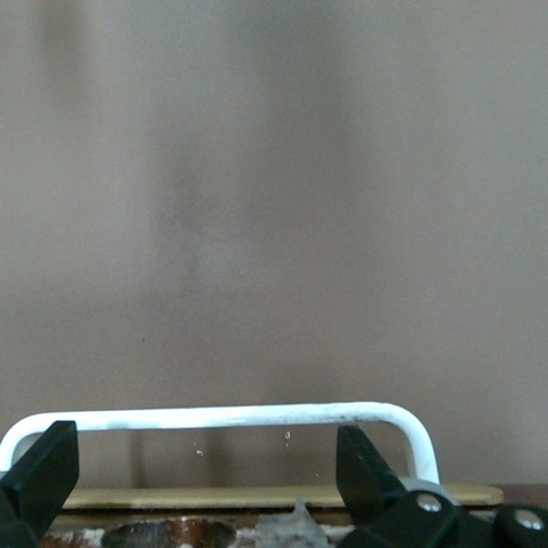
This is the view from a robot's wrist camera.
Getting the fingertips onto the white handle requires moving 6 cm right, 0 cm up and 3 cm forward.
